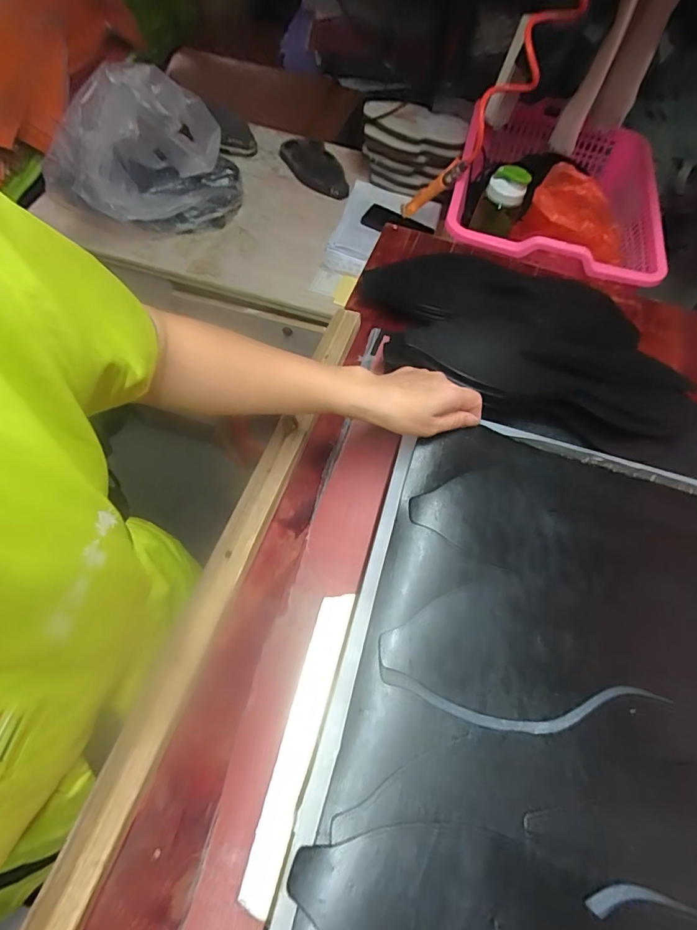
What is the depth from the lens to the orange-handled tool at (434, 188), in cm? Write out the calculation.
Opposite edges: (402, 216), (466, 163)
Physical span across the view ≈ 16.1 cm
Span in the image = √((466 - 402)² + (216 - 163)²) = 83 px
Focal length ≈ 470 px
Distance = focal length × physical span / span in the image = 470 × 16.1 / 83 = 91.2 cm
